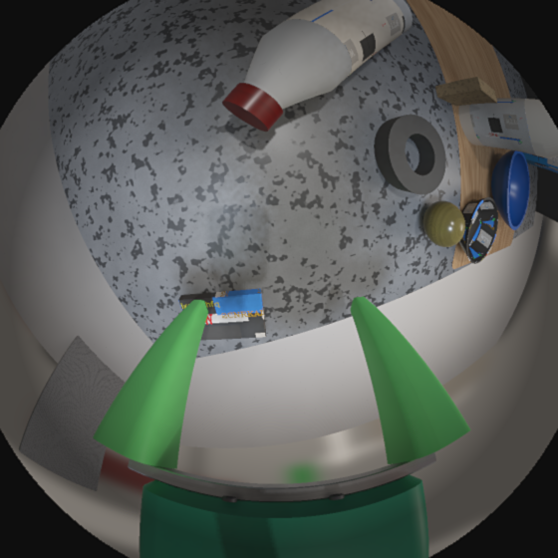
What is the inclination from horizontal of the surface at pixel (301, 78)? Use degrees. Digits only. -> 42
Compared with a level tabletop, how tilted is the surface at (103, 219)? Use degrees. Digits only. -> 0
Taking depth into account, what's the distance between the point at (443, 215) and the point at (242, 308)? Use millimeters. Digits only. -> 177
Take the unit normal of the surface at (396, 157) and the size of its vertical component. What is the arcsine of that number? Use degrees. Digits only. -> 89
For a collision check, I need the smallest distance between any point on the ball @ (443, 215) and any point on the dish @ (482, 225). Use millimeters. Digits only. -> 21
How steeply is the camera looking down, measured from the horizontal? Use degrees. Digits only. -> 60
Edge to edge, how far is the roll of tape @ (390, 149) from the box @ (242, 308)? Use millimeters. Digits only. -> 132
